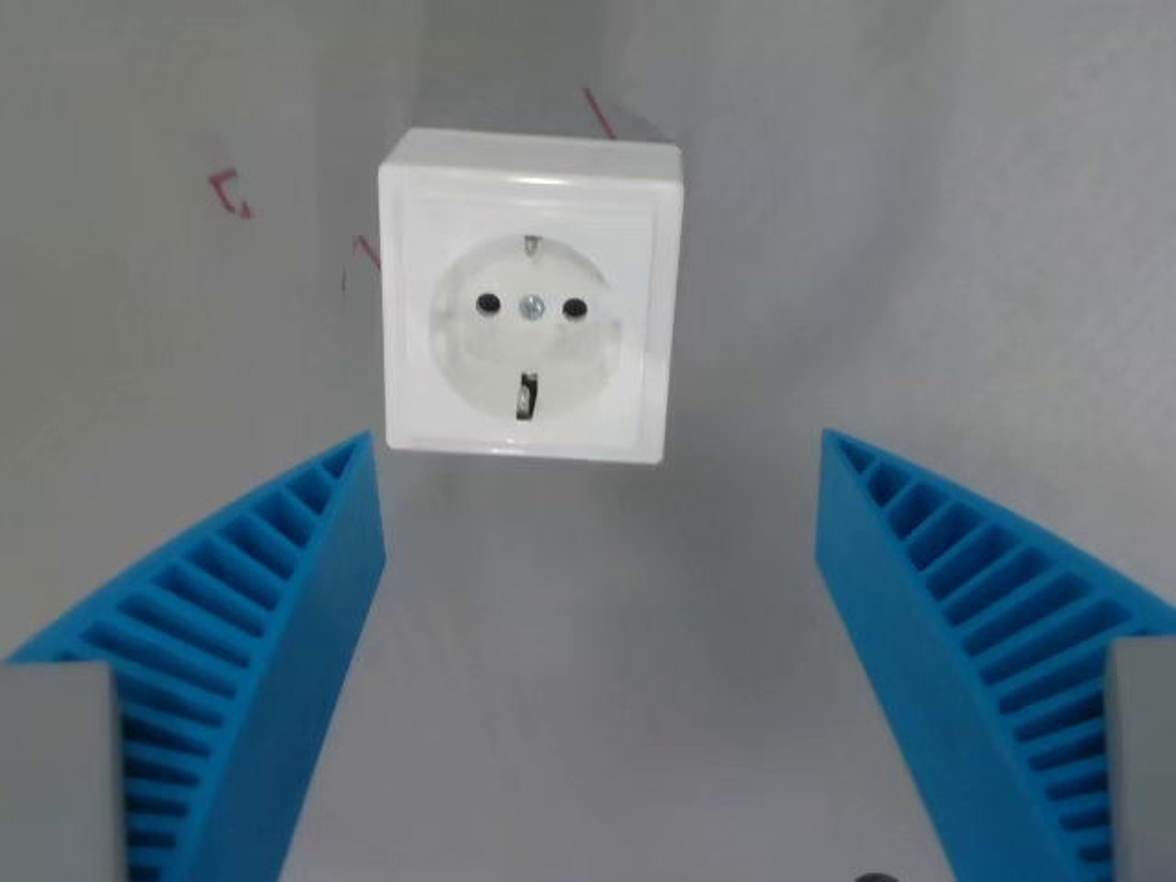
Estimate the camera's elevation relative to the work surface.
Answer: The camera is at 27.1 centimetres.
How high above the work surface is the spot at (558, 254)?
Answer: Its height is 3.7 centimetres.
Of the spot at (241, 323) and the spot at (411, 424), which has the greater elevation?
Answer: The spot at (411, 424) is higher.
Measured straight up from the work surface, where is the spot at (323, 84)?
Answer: It's 0.0 centimetres up.
